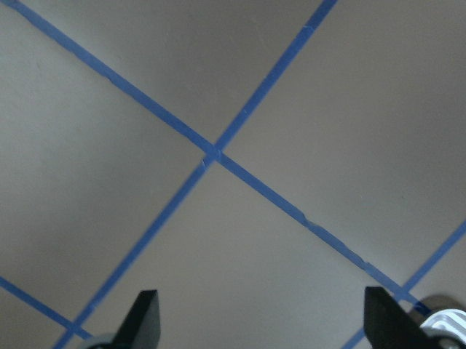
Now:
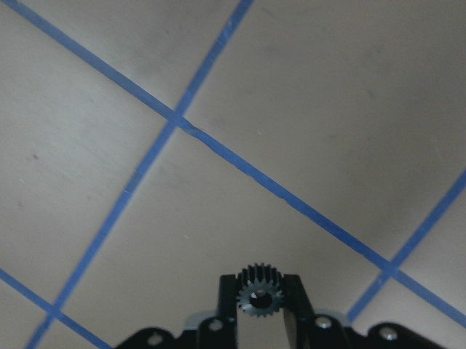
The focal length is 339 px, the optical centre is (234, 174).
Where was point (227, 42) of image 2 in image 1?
out of view
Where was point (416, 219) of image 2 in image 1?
[238, 101]
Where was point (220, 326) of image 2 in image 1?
on the gripper
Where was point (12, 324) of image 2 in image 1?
out of view
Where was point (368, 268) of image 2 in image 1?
[193, 152]
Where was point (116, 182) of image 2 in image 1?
out of view
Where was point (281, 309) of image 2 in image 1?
on the gripper
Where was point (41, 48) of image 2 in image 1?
out of view
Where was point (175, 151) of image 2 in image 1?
out of view
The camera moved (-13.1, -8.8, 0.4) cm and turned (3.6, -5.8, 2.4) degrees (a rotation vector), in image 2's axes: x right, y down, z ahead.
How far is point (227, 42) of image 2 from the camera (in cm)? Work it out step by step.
Same point in image 1: out of view, so can't triangulate
Depth by eye: about 29.6 cm
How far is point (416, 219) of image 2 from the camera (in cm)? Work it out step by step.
Same point in image 1: (238, 101)
Lens distortion: small
Corrected for the turn = (238, 101) rotated by (-3.6, 5.8, -2.4) degrees = (270, 122)
Parallax in x = 270 - 416 = -146 px
Pixels from centre = 270 - 234 = 36 px
Depth = (focal length * move right - pixels from centre * move ahead) / parallax = (339 * (-13.1) - 36 * 0.4) / (-146) = (-4440.9 - 14.4) / (-146) = -4455.3 / (-146) = 30.5 cm
